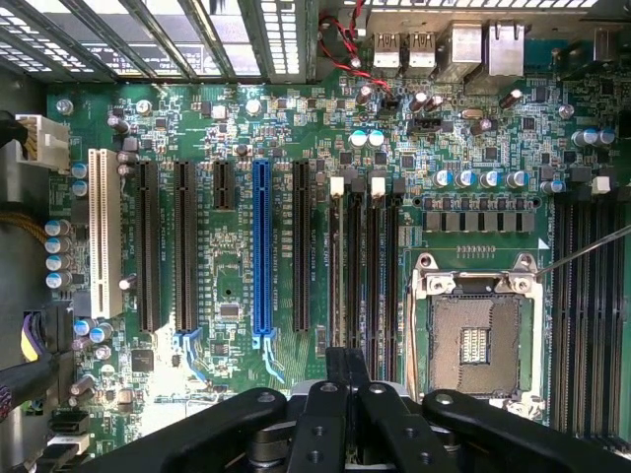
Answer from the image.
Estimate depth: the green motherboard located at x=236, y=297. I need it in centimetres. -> 21.1
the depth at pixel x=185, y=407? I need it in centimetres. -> 21.1
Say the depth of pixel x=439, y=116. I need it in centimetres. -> 20.8
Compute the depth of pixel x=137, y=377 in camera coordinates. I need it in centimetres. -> 21.1
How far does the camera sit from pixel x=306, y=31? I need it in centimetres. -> 15.4
